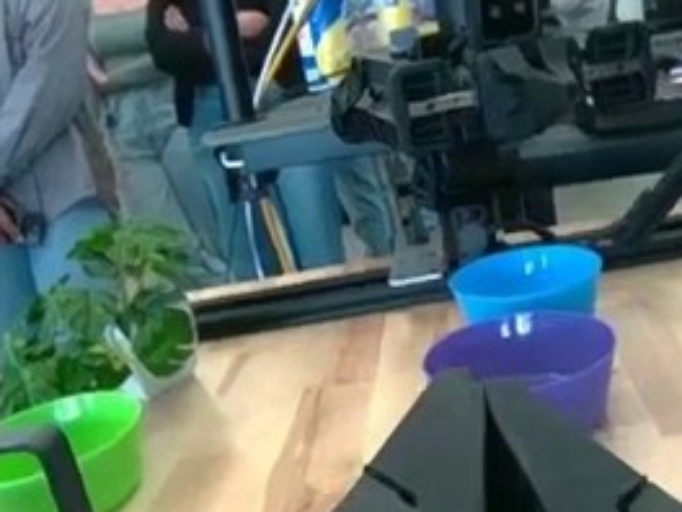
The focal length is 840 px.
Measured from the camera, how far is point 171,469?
1.720ft

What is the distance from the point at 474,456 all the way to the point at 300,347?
0.588 metres

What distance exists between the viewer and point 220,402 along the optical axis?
59.7 centimetres

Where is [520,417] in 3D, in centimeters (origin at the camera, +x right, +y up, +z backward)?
(1.9, -1.7, -8.8)

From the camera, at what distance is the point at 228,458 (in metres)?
0.517

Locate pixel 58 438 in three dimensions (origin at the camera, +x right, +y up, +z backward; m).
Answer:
(-0.086, -0.056, -0.263)

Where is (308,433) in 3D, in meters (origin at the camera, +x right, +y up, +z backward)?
(-0.019, -0.110, -0.522)

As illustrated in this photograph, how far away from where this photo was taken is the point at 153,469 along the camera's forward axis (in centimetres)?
53.2

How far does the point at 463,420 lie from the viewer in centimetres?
8.7

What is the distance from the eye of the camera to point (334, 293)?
0.802m

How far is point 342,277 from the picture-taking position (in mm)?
815

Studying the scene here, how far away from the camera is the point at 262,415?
565 mm

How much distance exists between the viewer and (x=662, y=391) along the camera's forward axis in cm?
50.1
